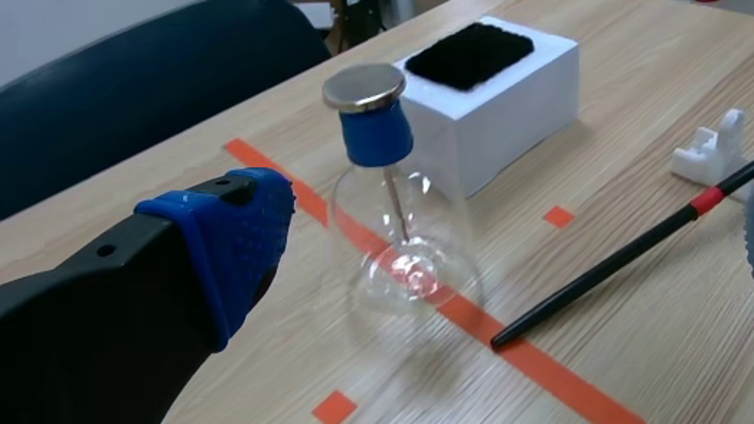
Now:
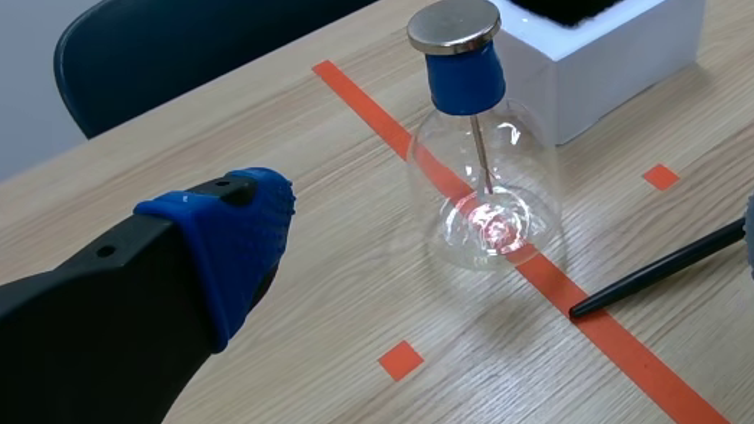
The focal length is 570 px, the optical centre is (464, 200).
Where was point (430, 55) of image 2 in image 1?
[344, 113]
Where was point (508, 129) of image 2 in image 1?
[419, 178]
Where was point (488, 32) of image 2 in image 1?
[394, 91]
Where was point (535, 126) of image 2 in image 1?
[442, 180]
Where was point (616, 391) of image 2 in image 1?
[541, 408]
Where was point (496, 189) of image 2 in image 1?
[413, 240]
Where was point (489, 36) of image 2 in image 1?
[396, 95]
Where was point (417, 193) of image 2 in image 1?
[338, 247]
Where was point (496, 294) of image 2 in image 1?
[421, 336]
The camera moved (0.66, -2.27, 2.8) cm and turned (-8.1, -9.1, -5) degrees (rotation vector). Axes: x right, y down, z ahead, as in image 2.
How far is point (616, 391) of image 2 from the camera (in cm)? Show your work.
In image 1: (541, 408)
Lens distortion: small
Corrected for the turn = (541, 408) rotated by (8.1, 9.1, 5) degrees = (616, 335)
Parallax in y = 335 - 391 = -56 px
Pixels from centre = 335 - 200 = 135 px
Depth = (focal length · move down - pixels from centre · move ahead) / parallax = (570 · (-2.27) - 135 · 2.8) / (-56) = (-1293.9 - 378) / (-56) = -1671.9 / (-56) = 29.9 cm
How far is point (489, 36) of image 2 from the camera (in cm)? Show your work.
In image 1: (396, 95)
Lens distortion: small
Corrected for the turn = (396, 95) rotated by (8.1, 9.1, 5) degrees = (499, 8)
Parallax in y = 8 - 36 = -28 px
Pixels from centre = 8 - 200 = -192 px
Depth = (focal length · move down - pixels from centre · move ahead) / parallax = (570 · (-2.27) - (-192) · 2.8) / (-28) = (-1293.9 - (-537.6)) / (-28) = -756.3 / (-28) = 27.0 cm
